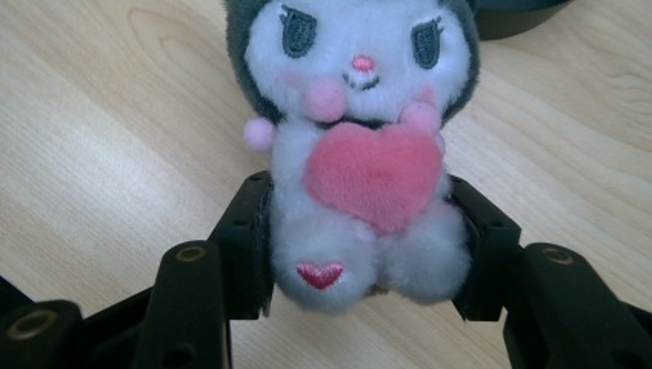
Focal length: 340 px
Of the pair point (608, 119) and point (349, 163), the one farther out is point (608, 119).
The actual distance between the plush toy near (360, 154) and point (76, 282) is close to 6.7 in.
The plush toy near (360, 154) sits 2.7 in from the camera.
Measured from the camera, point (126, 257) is 6.5 in away.
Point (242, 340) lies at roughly 6.6 in from the camera.
